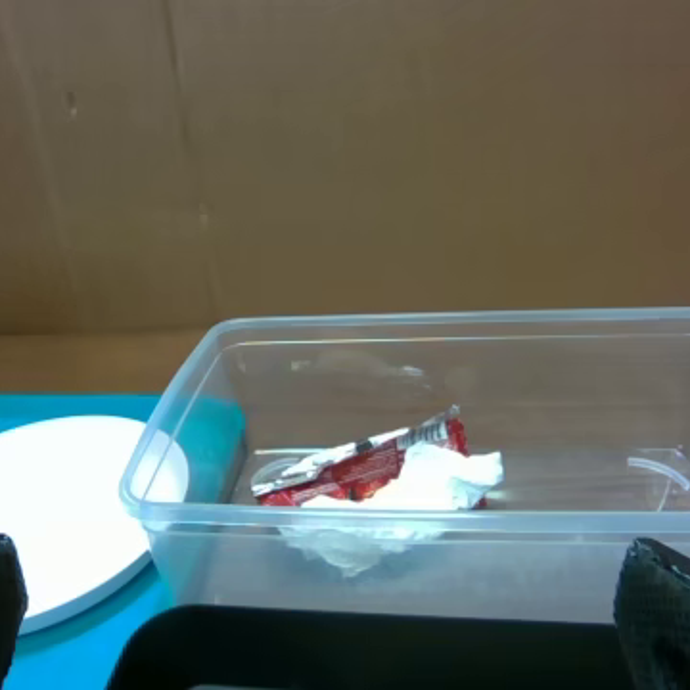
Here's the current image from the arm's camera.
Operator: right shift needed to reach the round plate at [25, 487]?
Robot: No
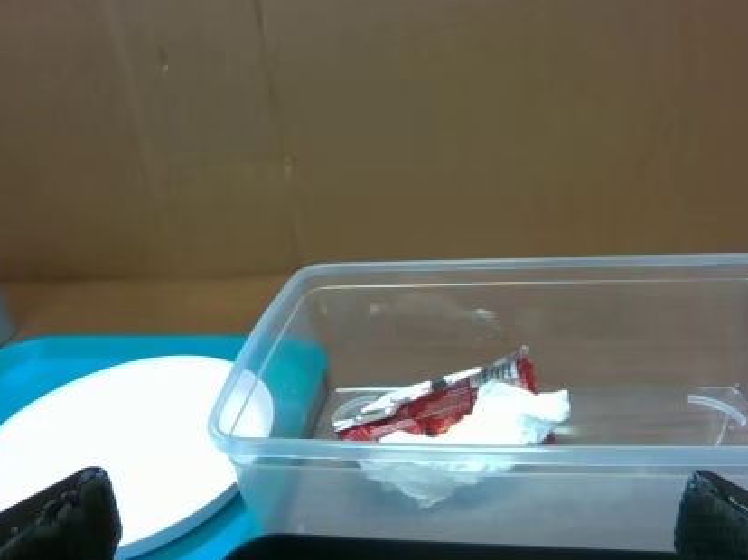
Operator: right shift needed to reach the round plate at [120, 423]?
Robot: No
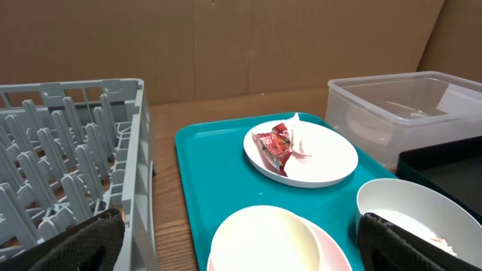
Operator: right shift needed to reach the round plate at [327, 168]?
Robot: Yes
